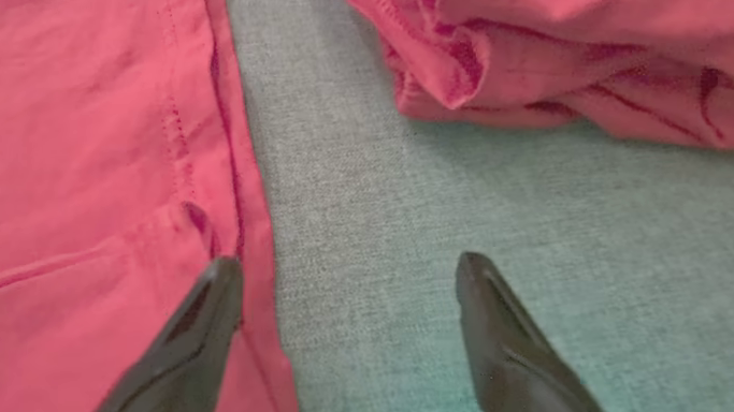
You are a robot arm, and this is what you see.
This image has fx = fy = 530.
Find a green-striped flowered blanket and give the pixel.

I don't see the green-striped flowered blanket anywhere in the frame.

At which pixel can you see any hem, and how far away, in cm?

[211, 70], 16 cm

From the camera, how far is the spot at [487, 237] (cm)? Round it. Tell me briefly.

Depth: 14 cm.

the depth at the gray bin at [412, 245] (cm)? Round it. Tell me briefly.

This photo doesn't show any gray bin.

